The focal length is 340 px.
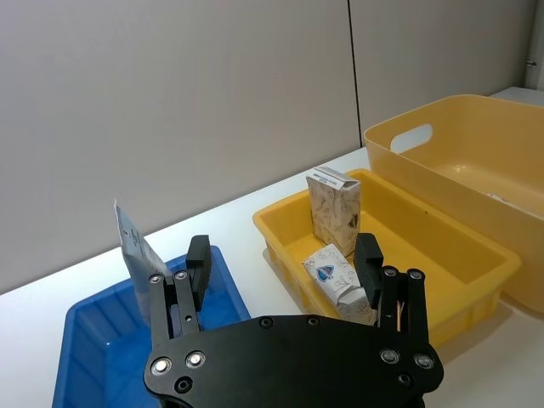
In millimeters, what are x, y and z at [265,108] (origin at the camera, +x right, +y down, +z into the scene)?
(-8, -146, 506)

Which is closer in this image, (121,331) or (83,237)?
(121,331)

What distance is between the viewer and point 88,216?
46.8 cm

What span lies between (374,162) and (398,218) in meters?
0.07

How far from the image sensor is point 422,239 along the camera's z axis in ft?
1.14

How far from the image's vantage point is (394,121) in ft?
1.46

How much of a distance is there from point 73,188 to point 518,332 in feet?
1.69

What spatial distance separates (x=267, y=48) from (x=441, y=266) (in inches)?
14.04

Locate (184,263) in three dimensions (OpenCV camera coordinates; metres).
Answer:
(-0.092, 0.062, 0.354)

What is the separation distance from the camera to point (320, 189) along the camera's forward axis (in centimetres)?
36.1

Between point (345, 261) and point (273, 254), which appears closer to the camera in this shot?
point (345, 261)

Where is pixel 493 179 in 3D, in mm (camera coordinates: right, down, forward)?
(302, -34, 451)

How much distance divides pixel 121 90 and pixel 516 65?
822mm

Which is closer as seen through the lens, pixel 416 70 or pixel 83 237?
pixel 83 237

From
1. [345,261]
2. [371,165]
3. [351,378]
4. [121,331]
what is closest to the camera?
[351,378]

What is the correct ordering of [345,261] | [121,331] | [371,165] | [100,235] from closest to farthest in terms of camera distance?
[345,261] < [121,331] < [371,165] < [100,235]

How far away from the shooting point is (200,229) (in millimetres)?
494

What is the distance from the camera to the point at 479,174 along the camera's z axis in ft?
1.53

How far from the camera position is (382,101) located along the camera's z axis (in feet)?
1.98

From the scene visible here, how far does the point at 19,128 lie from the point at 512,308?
54.5 cm

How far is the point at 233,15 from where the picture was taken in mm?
427

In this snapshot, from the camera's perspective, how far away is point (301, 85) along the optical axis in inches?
20.30

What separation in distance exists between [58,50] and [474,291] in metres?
0.47
